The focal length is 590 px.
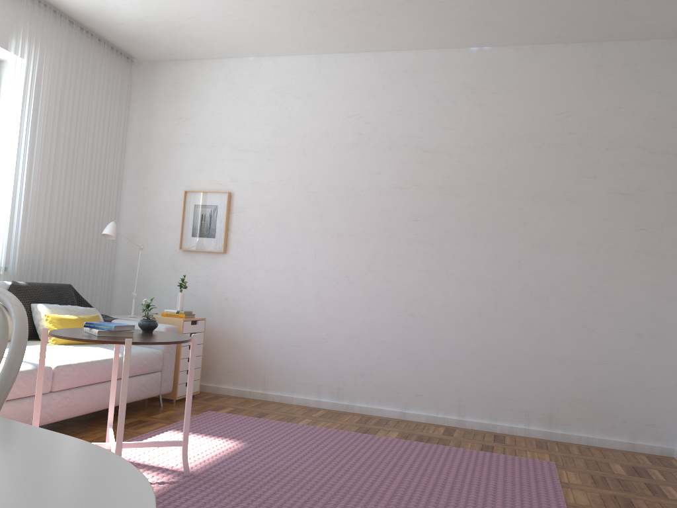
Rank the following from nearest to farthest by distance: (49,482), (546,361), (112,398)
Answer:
(49,482), (112,398), (546,361)

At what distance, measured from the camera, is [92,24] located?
467cm

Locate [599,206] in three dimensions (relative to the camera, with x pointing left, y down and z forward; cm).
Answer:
(-188, -42, 422)

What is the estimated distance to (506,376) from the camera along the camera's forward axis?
4324 millimetres

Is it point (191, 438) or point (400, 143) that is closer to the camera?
point (191, 438)

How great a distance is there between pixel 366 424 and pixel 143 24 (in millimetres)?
3512

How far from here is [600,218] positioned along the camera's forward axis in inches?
166

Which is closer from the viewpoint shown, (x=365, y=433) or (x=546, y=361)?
(x=365, y=433)

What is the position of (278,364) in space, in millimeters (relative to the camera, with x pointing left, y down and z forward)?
(494, 824, 4840)

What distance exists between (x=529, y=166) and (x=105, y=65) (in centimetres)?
356

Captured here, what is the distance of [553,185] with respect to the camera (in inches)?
170

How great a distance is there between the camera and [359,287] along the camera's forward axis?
4684 mm

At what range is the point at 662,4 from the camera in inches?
146

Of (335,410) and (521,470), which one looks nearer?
(521,470)

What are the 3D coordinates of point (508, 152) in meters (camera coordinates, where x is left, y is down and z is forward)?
(-1.28, -0.84, 4.43)

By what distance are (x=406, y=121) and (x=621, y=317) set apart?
7.09 feet

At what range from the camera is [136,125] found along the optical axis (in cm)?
538

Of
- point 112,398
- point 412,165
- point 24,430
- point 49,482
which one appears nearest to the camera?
point 49,482

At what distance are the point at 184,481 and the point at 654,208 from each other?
11.6 ft

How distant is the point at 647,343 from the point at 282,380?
2.74 m

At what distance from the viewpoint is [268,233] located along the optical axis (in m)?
4.94

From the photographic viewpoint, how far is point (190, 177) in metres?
5.19

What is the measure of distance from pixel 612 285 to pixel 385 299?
1.64 metres
